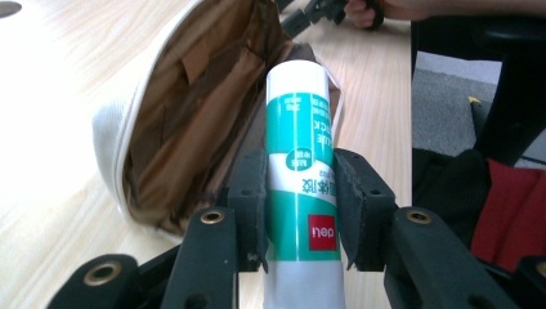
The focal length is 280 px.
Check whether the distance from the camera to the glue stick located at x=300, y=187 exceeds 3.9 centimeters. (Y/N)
Y.
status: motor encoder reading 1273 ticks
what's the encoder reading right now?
the motor encoder is reading 1273 ticks.
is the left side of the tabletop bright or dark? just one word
bright
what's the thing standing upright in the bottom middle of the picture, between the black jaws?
it's a white and teal deli glue stick.
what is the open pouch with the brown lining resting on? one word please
table
